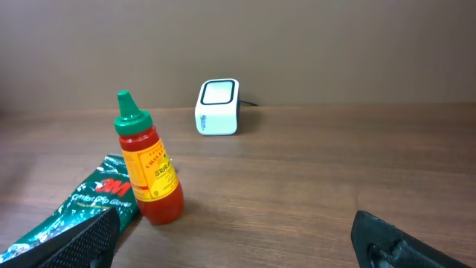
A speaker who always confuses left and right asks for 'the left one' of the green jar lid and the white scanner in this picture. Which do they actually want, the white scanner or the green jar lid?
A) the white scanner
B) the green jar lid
A
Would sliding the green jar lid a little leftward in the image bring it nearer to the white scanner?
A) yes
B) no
B
